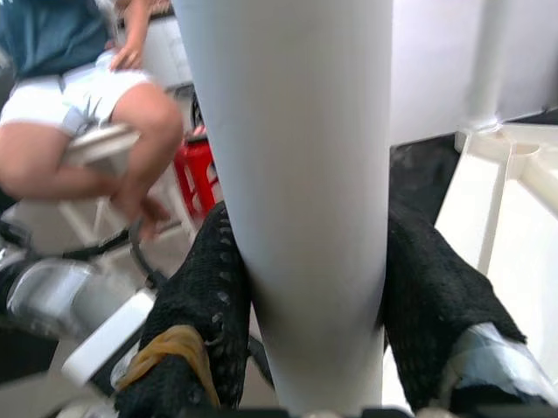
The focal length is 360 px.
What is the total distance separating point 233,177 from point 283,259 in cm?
1.7

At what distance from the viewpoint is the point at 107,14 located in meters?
1.03

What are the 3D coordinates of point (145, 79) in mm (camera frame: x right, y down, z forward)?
(-382, -371, 1000)

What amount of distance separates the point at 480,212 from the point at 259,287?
390 mm

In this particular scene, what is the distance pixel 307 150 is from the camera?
0.05 metres

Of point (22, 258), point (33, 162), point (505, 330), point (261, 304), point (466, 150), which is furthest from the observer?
point (33, 162)

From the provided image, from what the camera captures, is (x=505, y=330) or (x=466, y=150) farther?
(x=466, y=150)

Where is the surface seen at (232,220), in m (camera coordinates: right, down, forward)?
(-0.009, 0.002, 0.068)

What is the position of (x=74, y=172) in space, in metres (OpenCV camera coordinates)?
(-0.541, -0.096, 0.925)

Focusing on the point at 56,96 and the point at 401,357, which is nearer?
the point at 401,357

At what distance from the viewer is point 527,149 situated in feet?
1.40

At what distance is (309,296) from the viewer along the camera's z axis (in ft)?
0.22

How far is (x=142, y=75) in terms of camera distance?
100.4 centimetres

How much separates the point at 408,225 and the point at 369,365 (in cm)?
3.8

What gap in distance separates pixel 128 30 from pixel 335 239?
1.18 m

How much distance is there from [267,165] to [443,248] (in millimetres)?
37

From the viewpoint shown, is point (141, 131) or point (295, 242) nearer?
point (295, 242)

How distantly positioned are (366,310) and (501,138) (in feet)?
1.52

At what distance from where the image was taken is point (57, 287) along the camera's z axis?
280 mm

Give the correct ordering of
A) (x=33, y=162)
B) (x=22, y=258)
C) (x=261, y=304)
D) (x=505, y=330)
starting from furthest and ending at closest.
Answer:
(x=33, y=162) → (x=22, y=258) → (x=261, y=304) → (x=505, y=330)

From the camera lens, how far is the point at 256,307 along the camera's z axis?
7.9 cm

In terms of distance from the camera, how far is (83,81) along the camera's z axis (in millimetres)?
979

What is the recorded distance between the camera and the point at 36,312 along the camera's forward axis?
280mm
